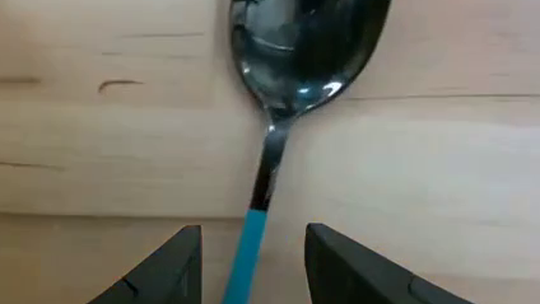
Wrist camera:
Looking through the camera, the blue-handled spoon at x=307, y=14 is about 4 in away.
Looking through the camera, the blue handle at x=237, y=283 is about 4 in away.
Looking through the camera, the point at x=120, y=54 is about 5 in away.
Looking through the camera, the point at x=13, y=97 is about 5 in away.
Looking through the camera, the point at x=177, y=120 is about 5 in away.
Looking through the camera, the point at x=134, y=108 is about 5 in away.
